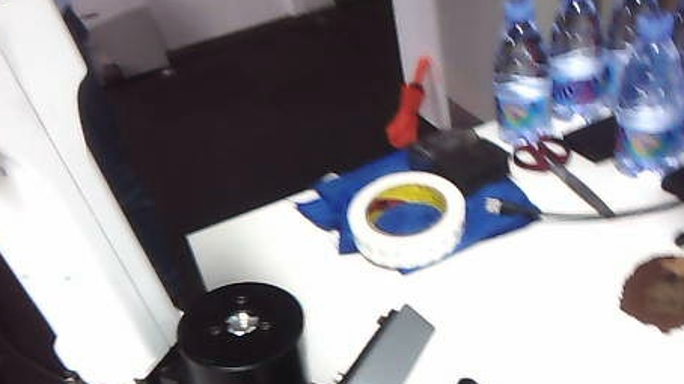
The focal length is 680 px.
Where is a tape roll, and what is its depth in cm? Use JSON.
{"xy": [428, 246], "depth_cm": 65.1}
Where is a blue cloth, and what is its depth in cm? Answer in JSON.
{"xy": [324, 211], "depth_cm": 76.7}
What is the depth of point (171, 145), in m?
2.987
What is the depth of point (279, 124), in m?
2.926
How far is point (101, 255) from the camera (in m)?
0.340
